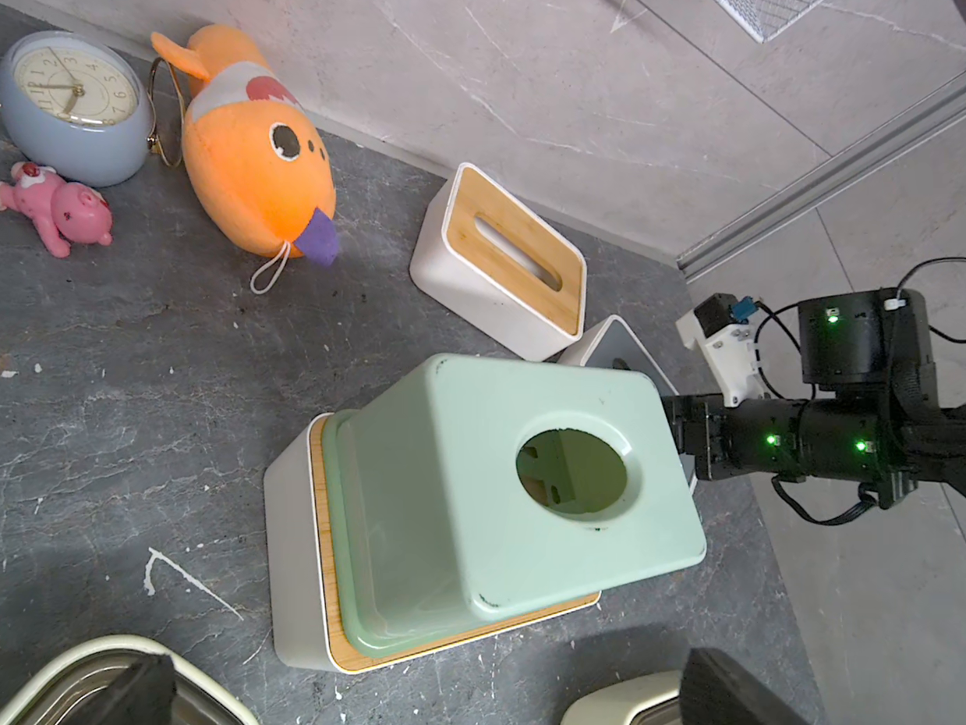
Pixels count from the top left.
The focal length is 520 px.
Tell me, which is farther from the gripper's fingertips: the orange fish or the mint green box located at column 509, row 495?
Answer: the orange fish
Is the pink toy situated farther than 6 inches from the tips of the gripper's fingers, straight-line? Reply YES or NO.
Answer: YES
